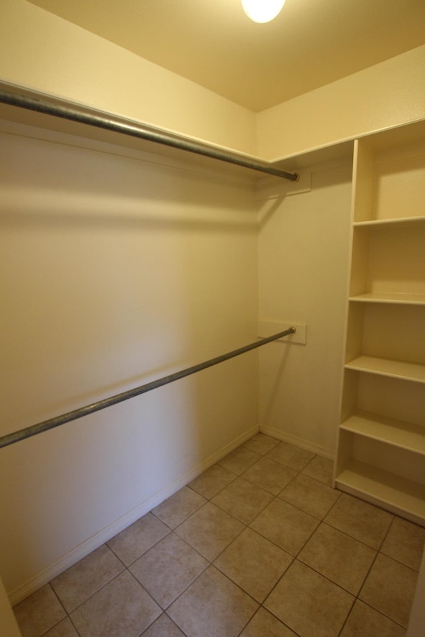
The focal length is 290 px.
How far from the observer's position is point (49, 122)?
1219mm

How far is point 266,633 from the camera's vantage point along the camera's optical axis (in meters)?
1.22

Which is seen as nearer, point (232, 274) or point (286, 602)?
point (286, 602)

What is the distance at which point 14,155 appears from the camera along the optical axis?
121 centimetres

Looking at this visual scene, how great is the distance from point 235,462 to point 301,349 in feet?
3.48

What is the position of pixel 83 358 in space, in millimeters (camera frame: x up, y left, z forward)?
(-211, 674, 1497)

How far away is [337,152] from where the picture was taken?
1804 millimetres

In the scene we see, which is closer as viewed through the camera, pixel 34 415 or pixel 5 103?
pixel 5 103

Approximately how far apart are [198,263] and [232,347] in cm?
75

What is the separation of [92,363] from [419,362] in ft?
6.42

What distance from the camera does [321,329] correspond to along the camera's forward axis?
2208 millimetres

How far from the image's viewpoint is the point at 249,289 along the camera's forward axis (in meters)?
2.43

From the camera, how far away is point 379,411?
2.02 metres

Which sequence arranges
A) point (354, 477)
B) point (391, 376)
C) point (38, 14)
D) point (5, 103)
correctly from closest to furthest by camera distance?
point (5, 103) → point (38, 14) → point (391, 376) → point (354, 477)

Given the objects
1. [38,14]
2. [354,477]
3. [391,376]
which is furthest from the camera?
[354,477]

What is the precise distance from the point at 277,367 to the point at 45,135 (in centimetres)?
218

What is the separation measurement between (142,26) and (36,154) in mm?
778

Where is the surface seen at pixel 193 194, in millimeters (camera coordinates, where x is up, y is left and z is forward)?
(813, 123, 1895)

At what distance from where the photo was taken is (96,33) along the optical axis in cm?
138

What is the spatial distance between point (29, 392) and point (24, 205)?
85cm

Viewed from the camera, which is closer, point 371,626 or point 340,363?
point 371,626

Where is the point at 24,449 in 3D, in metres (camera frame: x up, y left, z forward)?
(-0.62, 0.89, 1.34)

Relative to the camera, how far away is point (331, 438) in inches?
90.3
